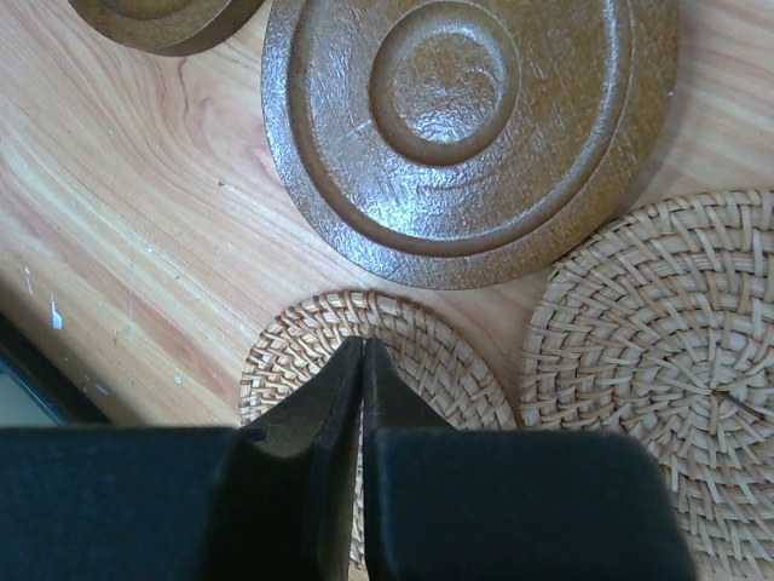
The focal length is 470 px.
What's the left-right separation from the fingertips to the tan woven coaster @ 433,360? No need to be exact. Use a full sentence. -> The lateral move that lines the hand up with the tan woven coaster @ 433,360 is 22 mm to the right.
